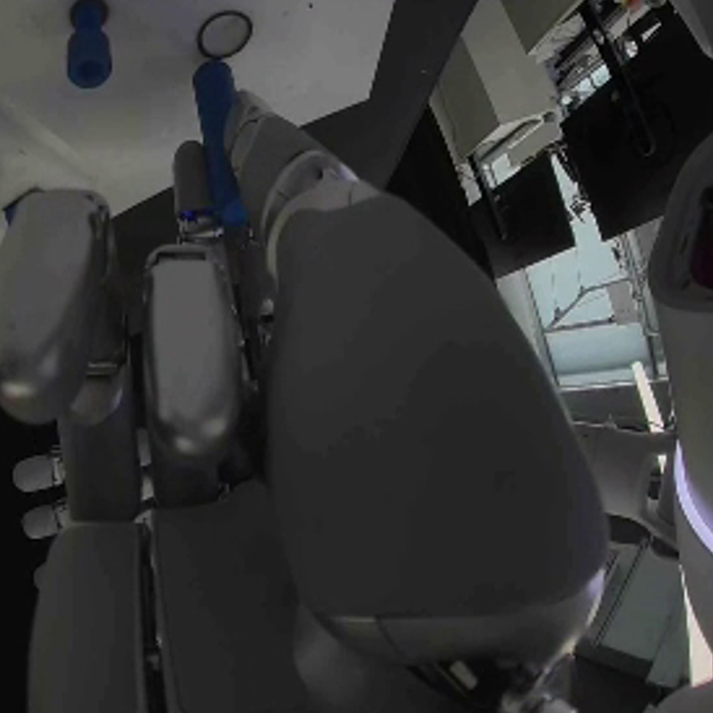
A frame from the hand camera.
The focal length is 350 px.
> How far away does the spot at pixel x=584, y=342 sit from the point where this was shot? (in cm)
approx. 328.4 cm
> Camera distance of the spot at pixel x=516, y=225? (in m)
approx. 1.442 m
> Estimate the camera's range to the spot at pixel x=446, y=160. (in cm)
approx. 135.9 cm
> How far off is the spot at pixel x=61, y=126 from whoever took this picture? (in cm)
approx. 9.4 cm
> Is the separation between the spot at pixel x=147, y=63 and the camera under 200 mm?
yes
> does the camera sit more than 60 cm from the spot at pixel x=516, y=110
yes
